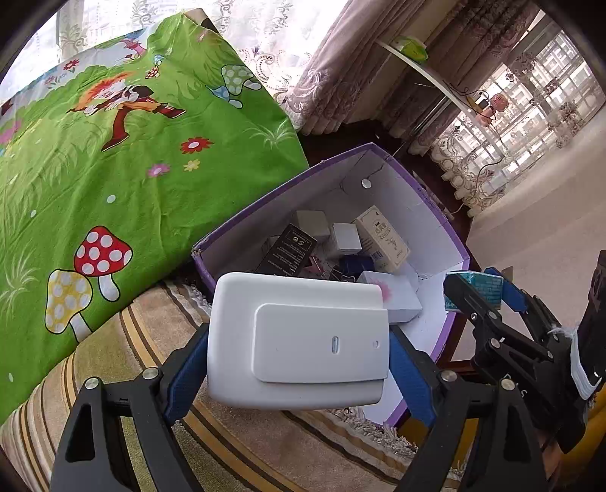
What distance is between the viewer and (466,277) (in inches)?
5.20

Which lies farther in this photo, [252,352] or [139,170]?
[139,170]

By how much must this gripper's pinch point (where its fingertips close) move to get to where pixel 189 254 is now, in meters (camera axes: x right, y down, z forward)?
(-0.091, -0.041, 0.049)

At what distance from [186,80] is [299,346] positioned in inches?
14.42

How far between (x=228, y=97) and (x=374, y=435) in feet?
1.251

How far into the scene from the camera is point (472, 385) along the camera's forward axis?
59mm

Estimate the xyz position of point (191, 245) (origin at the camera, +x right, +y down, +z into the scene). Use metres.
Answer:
(-0.089, -0.014, 0.178)

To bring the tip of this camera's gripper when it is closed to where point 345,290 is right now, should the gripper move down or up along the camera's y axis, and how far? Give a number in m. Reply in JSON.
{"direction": "up", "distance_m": 0.021}

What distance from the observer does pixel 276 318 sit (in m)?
0.094

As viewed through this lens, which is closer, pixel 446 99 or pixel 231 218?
pixel 231 218

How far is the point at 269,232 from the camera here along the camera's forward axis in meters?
0.287

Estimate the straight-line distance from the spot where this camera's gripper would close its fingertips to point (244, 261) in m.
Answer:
0.161

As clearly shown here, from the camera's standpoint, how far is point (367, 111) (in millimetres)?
1264

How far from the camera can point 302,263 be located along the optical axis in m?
0.239

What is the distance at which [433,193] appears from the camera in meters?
1.467

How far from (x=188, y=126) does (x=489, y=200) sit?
70.16 inches

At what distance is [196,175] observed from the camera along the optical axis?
0.201 metres

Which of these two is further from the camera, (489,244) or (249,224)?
(489,244)

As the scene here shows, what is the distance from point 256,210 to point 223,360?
0.153 metres

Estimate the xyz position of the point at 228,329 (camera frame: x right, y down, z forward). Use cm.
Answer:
(-2.9, 2.8, 9.1)

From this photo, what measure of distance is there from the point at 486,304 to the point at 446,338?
5.53 inches

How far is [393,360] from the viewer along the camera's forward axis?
9.3cm

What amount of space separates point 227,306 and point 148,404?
2.08 inches

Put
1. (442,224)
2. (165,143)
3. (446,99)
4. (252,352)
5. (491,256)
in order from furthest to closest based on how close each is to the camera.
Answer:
(491,256)
(446,99)
(442,224)
(165,143)
(252,352)

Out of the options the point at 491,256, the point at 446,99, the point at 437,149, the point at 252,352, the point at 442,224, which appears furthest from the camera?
the point at 437,149

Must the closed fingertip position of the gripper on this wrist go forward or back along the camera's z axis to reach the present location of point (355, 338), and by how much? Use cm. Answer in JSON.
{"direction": "back", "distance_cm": 3.3}

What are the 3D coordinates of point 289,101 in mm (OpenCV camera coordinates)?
(-45, -761, 916)
